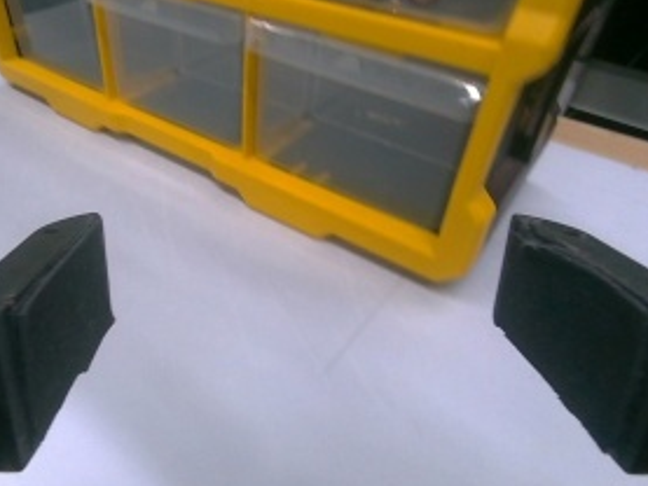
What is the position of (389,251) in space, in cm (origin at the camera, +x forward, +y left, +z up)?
(25.6, -3.1, -0.4)

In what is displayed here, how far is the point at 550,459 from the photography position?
203 mm

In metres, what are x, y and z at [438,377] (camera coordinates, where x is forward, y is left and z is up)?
(0.224, -0.048, -0.057)

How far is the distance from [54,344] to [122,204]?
231 mm

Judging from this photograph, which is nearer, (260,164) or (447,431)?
(447,431)

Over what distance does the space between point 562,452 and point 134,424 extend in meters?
0.162

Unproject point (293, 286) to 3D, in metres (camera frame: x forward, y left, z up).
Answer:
(0.254, 0.016, -0.021)

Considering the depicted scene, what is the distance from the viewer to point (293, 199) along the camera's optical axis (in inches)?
10.76

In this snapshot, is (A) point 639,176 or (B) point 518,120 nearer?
(B) point 518,120

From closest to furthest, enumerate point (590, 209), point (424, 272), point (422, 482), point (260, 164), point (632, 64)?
point (422, 482), point (424, 272), point (260, 164), point (590, 209), point (632, 64)

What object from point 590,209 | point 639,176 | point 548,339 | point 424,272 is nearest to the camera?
point 548,339

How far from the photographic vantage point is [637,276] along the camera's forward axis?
3.20 inches

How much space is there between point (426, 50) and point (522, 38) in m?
0.035

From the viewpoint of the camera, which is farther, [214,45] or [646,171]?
[646,171]

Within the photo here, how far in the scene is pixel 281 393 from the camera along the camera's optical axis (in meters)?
0.207

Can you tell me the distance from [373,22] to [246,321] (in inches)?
5.50

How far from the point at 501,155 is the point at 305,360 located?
11.9 cm

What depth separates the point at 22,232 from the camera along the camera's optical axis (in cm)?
25.8

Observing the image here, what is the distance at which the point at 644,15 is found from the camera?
4.715 feet

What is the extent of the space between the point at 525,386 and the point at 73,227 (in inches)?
7.86

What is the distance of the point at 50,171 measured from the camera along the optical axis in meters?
0.305

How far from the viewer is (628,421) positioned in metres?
0.078

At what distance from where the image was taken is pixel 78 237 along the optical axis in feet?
0.273
